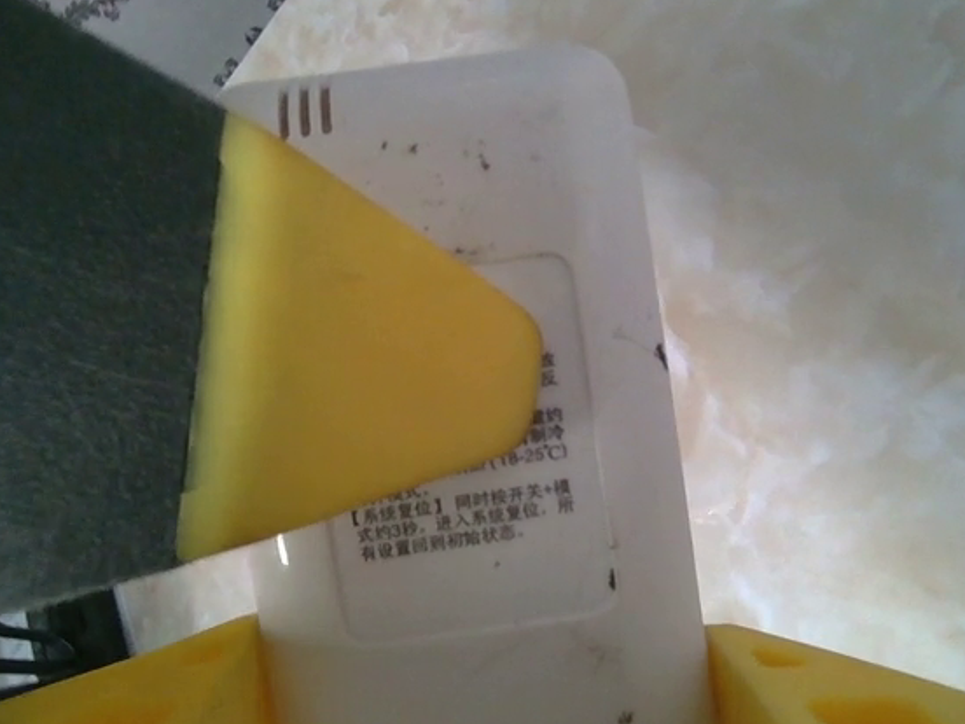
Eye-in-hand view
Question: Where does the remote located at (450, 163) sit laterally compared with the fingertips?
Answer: left 5 mm

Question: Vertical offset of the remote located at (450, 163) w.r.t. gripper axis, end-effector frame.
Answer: up 62 mm

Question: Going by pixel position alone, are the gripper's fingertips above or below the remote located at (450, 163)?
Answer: below

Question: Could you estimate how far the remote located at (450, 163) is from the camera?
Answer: about 81 mm

